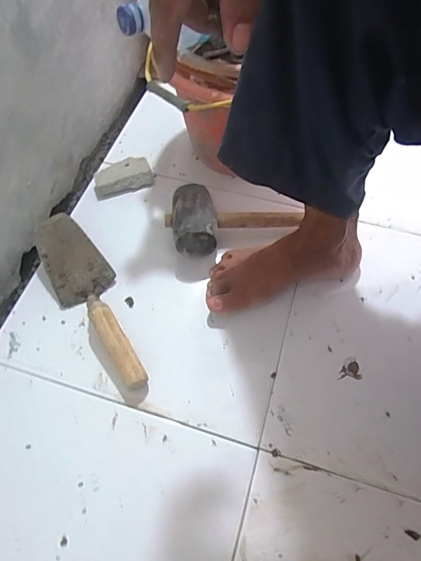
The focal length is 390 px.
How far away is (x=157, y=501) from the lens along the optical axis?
1.528ft

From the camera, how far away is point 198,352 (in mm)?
560

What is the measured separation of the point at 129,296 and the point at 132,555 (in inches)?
13.05

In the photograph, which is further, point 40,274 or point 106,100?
point 106,100

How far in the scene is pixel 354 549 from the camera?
1.455ft

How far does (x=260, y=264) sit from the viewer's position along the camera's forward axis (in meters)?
0.573

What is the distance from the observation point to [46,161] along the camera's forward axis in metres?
0.640

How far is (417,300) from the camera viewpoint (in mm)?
601

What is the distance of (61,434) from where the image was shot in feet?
1.657

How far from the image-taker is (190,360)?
1.817 feet

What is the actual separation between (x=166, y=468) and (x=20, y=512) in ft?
0.581

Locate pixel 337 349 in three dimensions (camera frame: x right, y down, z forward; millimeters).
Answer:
(181, 100, 558)

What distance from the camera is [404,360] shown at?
0.551 m

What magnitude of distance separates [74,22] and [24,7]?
0.116 metres

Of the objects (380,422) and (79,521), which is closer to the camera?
(79,521)

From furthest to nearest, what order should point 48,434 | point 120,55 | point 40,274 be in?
point 120,55 > point 40,274 > point 48,434

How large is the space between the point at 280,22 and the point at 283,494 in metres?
0.492

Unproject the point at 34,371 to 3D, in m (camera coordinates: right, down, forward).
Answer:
(-0.245, 0.127, 0.543)

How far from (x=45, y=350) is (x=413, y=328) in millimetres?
535

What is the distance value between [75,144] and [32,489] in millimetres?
559

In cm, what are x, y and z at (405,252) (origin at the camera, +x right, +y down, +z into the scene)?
(32.2, -4.7, 64.5)

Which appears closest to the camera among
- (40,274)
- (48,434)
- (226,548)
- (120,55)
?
(226,548)

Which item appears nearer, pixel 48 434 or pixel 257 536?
pixel 257 536
